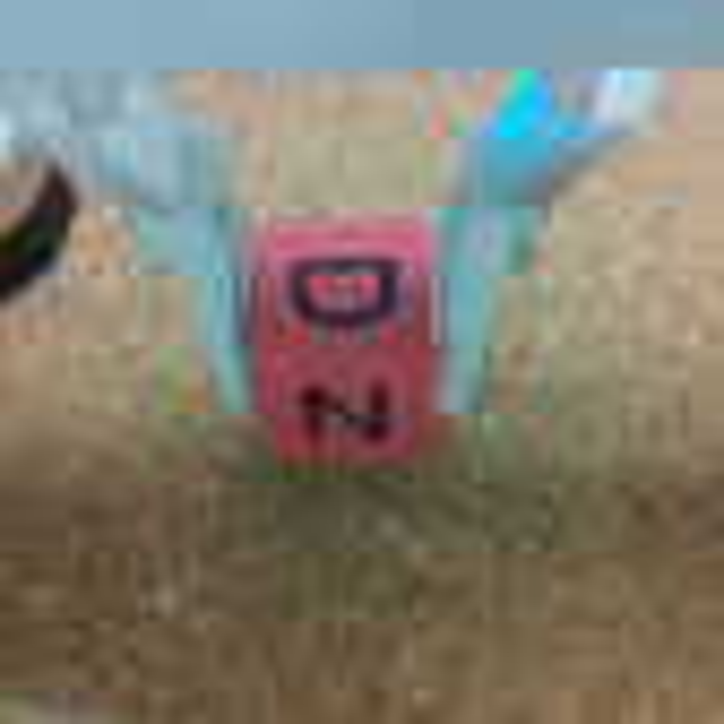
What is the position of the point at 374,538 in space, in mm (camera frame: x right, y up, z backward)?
(1, -37, -192)

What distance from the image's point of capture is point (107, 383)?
0.215 meters

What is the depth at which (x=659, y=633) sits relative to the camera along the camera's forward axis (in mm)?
181

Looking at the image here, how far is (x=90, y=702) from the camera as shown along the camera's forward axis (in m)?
0.175

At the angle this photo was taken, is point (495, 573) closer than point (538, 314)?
Yes

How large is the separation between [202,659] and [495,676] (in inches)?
2.25

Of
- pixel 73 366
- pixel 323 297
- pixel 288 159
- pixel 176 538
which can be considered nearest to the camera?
pixel 323 297

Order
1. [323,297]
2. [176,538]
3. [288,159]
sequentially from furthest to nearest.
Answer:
1. [288,159]
2. [176,538]
3. [323,297]

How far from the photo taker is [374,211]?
24.4cm

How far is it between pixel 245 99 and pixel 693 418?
15.6cm

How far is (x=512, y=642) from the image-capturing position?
0.591 feet

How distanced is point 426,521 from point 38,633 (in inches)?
3.20

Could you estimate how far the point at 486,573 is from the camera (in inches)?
7.40

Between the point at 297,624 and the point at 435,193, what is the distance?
12.2 cm

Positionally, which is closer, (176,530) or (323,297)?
(323,297)

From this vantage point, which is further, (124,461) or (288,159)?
(288,159)

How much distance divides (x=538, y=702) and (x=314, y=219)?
133 millimetres

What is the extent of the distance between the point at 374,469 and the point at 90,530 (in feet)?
0.204

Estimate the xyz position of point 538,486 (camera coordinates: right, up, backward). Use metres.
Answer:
(0.037, -0.027, -0.198)

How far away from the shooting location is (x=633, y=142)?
257 millimetres

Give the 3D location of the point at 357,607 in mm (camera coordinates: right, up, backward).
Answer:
(-3, -50, -184)

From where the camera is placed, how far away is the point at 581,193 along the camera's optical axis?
246mm

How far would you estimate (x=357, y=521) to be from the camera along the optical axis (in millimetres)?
194
